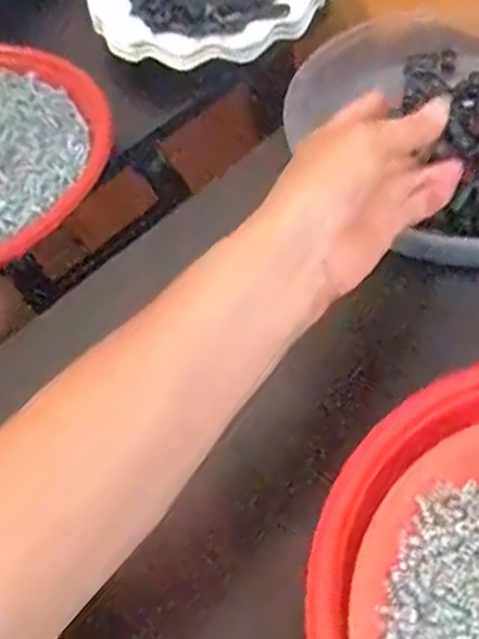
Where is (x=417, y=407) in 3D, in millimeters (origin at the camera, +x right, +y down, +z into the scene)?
(86, 43, 382)

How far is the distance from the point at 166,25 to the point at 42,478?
0.44 meters

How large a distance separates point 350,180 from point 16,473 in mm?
176

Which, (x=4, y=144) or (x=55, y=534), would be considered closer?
(x=55, y=534)

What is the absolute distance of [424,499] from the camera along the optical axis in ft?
1.15

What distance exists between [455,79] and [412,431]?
1.001ft

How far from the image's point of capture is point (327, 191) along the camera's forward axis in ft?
1.08

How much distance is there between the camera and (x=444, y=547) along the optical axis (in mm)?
339

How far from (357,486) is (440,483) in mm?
37

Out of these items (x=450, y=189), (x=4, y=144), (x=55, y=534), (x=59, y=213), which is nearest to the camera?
(x=55, y=534)

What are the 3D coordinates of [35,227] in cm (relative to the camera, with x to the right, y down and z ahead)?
(-13.1, -5.9, 52.0)

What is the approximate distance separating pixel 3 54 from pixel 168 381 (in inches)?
16.86

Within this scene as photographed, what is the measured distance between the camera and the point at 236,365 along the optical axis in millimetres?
325

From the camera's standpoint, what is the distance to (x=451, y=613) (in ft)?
1.06

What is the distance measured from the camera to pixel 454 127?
498mm

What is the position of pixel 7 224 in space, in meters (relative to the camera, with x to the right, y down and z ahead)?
(-0.148, -0.061, 0.517)

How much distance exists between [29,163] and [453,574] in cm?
39.2

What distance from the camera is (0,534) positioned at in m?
0.28

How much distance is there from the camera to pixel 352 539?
343 millimetres

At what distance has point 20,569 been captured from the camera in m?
0.28

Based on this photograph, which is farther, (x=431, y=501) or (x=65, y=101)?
(x=65, y=101)

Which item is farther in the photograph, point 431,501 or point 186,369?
point 431,501

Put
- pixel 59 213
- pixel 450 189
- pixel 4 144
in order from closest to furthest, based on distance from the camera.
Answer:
1. pixel 450 189
2. pixel 59 213
3. pixel 4 144
